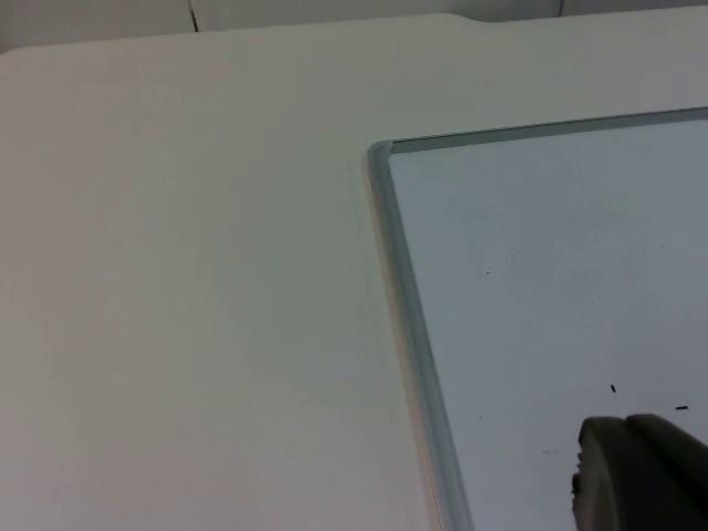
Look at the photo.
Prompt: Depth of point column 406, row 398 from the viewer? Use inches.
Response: 16.8in

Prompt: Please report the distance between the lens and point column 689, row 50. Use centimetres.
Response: 68.3cm

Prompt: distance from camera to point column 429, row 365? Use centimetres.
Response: 44.2cm

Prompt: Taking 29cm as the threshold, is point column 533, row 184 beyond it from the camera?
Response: yes

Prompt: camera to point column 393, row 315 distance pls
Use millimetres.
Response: 469mm

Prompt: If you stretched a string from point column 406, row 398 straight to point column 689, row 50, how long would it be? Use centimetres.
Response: 49.7cm

